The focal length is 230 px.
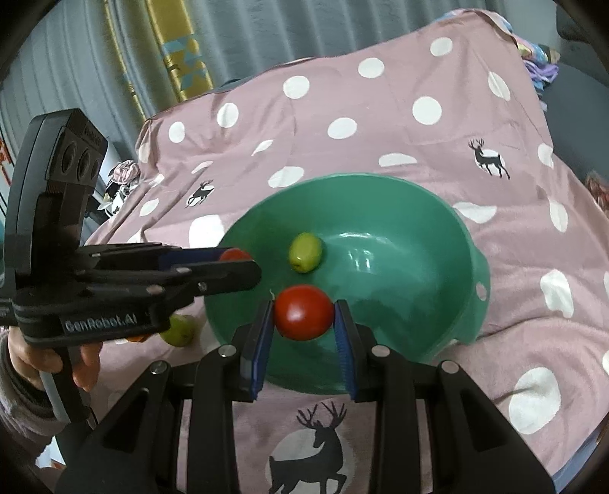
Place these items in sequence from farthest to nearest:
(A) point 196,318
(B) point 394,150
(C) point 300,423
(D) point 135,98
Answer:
(D) point 135,98 > (B) point 394,150 > (A) point 196,318 > (C) point 300,423

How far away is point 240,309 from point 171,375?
12.7cm

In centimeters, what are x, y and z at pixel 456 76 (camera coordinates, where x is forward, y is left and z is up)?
(32.2, -32.8, 37.2)

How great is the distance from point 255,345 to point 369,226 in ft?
0.651

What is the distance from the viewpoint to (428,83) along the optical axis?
37.4cm

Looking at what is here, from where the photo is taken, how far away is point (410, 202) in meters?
0.203

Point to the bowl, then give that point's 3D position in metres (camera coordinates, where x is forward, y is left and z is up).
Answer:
[449, 236], at (0.163, -0.116, 0.010)

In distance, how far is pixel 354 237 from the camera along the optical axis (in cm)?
25.8

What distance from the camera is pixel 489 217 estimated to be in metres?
0.227

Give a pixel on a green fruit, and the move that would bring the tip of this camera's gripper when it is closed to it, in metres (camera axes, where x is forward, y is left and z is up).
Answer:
(179, 330), offset (0.076, 0.132, -0.048)

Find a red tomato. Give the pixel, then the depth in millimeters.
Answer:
[303, 312], 108 millimeters

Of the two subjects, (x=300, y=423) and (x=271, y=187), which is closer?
(x=300, y=423)

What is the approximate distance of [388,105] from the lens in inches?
17.26

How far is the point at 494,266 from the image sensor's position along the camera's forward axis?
0.197 m

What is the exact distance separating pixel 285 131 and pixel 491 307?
1.817 feet

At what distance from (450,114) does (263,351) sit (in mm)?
537

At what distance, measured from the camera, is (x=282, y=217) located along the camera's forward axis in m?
0.250

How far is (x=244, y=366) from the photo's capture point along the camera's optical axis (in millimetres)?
72

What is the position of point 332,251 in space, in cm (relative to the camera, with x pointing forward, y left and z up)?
(25.9, -2.9, -0.4)

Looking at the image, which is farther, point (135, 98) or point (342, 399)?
point (135, 98)
